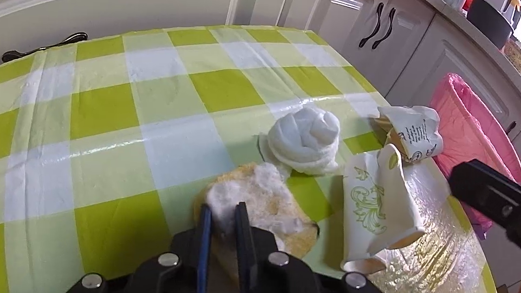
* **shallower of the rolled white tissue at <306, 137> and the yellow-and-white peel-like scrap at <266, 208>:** yellow-and-white peel-like scrap
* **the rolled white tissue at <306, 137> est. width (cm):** 5.2
